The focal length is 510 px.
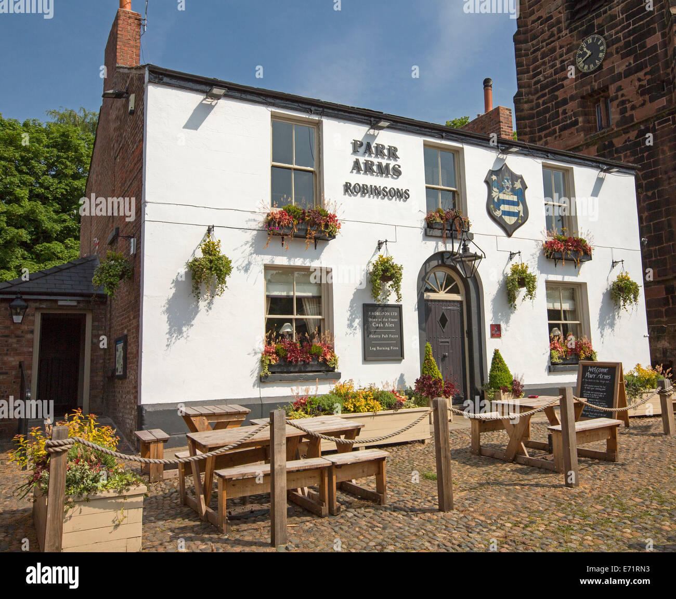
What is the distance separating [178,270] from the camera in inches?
323

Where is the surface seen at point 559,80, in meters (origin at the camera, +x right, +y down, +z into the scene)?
(7.71, -7.64, 17.89)

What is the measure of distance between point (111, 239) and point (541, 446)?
8.82 m

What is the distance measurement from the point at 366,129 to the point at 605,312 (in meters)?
7.53

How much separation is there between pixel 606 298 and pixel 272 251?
343 inches

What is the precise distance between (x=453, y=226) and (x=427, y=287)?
4.69ft

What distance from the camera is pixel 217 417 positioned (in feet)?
23.1

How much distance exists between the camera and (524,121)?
1903cm

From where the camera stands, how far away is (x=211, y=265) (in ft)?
26.7

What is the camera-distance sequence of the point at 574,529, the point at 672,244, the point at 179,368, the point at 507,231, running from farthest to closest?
the point at 672,244 → the point at 507,231 → the point at 179,368 → the point at 574,529

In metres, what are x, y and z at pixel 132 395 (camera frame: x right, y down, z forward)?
(-3.33, 1.56, 8.32)

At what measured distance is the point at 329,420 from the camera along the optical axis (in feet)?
21.6

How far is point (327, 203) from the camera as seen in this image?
9.59 metres

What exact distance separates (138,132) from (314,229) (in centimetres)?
345

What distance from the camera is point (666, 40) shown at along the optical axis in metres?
14.8

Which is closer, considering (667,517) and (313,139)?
(667,517)

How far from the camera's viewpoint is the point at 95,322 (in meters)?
11.8

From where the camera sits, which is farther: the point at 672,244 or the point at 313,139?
the point at 672,244

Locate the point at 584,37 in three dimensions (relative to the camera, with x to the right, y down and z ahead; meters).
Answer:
(8.22, -8.75, 17.14)

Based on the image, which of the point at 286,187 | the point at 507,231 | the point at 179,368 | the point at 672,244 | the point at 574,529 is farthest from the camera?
the point at 672,244

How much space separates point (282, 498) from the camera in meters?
4.30

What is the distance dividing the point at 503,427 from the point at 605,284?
6995 mm

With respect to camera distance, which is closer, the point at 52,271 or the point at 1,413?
the point at 1,413
